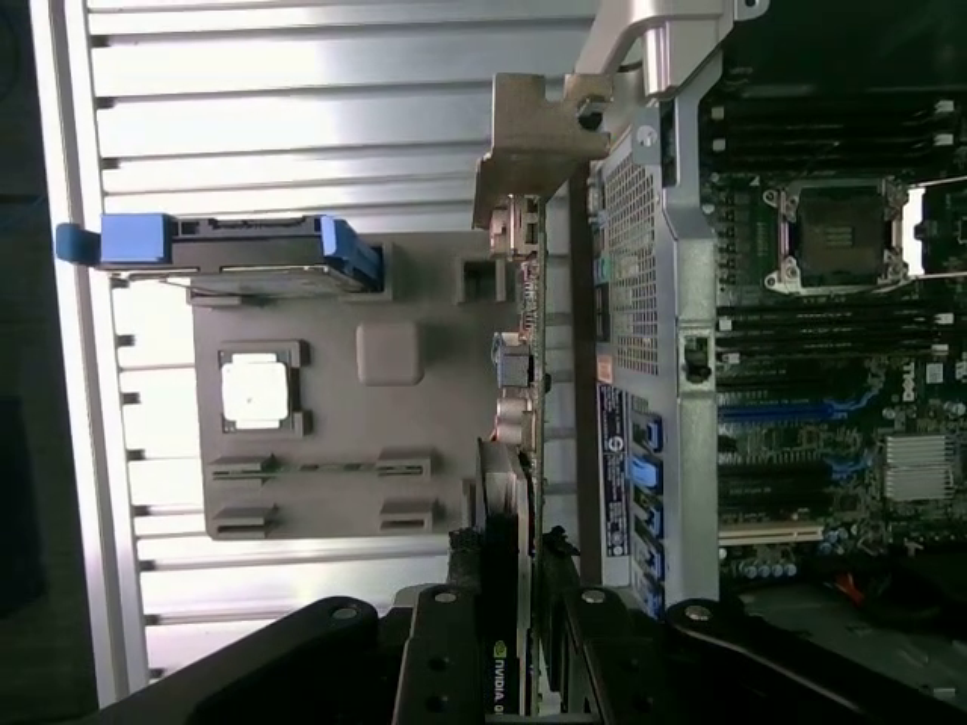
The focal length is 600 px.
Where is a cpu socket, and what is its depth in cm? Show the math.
Location: (840, 225)
Edges: (778, 237), (901, 237)
Apparent size = 901 - 778 = 123 px
True size ≈ 8.2 cm
Distance from the camera = focal length × true size / apparent size = 600 × 8.2 / 123 = 40.0 cm
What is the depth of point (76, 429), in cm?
41.4
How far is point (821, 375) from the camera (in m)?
0.400
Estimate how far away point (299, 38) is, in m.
0.398
